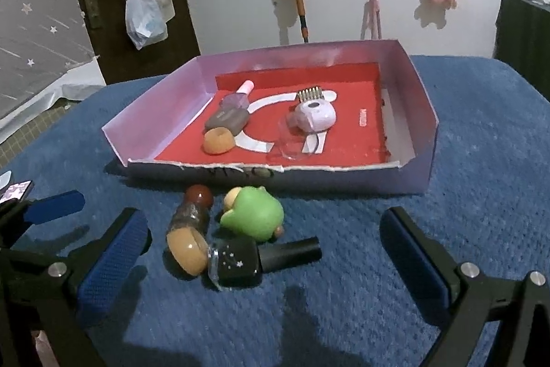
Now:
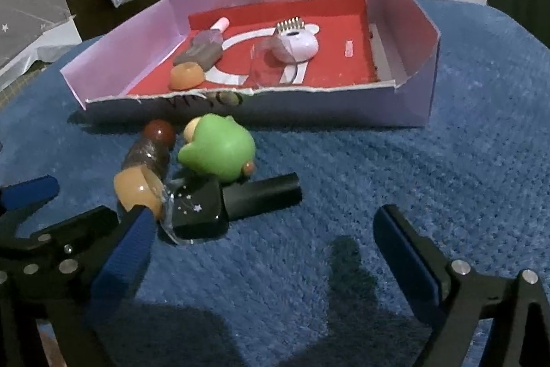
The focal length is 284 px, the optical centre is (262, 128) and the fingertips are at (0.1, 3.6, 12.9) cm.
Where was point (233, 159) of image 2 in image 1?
[266, 224]
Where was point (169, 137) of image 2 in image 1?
[207, 199]
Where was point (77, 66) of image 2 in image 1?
[117, 124]
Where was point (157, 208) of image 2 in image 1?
[205, 262]
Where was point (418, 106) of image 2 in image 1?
[419, 179]
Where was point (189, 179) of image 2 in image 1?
[229, 239]
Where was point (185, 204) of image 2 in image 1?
[229, 260]
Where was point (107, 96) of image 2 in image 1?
[148, 157]
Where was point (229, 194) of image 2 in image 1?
[263, 253]
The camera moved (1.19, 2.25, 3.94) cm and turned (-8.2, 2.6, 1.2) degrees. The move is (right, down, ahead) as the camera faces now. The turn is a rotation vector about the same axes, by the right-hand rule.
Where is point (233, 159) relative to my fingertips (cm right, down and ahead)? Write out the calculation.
Match in image 1: (266, 224)
Lens distortion: small
Corrected for the turn = (266, 224) rotated by (8.2, -2.6, -1.2) degrees = (255, 181)
Shift in x = 255 − 233 = 22 px
Pixels from centre = 255 − 262 = -7 px
Depth = (focal length × move right − pixels from centre × move ahead) ÷ shift = (284 × 1.19 − (-7) × 3.94) ÷ 22 = (337.96 − (-27.58)) ÷ 22 = 365.54 ÷ 22 = 16.6 cm
Right of the camera = (x − centre x) × depth ÷ focal length = (233 − 262) × 16.6 ÷ 284 = -1.7 cm
Down from the camera = (y − centre y) × depth ÷ focal length = (159 − 128) × 16.6 ÷ 284 = 1.8 cm
From the fingertips = (right, down, depth) − fingertips = (-1.7, 1.8, 16.6) − (0.1, 3.6, 12.9) = (-1.8, -1.8, 3.7) cm
Would the fingertips close on that exact spot? no
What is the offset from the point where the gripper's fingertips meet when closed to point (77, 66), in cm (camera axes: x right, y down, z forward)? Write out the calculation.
Match in image 1: (117, 124)
Lens distortion: too large to triangulate
Depth ≈ 24.5 cm
Right of the camera ≈ -19.2 cm
Down from the camera ≈ -6.4 cm
From the fingertips = (right, down, depth) − fingertips = (-19.2, -6.4, 24.5) − (0.1, 3.6, 12.9) = (-19.3, -10.0, 11.6) cm
Would the fingertips close on that exact spot? no
